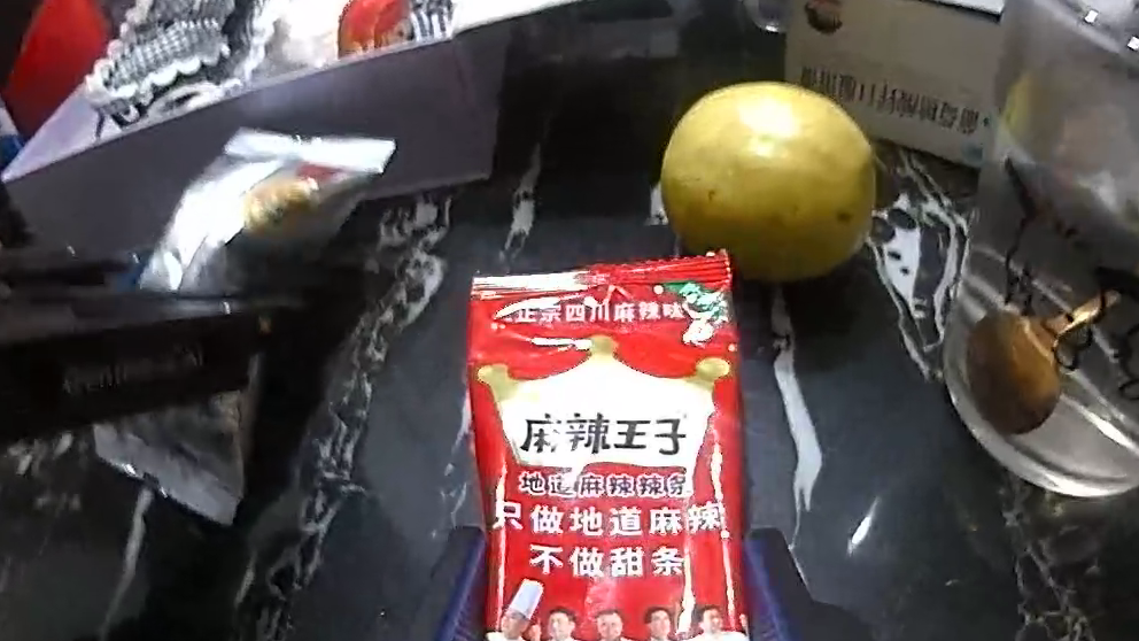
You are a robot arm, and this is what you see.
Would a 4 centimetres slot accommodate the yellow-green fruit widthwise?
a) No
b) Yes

a

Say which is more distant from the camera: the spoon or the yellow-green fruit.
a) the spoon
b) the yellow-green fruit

b

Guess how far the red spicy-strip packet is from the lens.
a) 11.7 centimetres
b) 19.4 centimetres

a

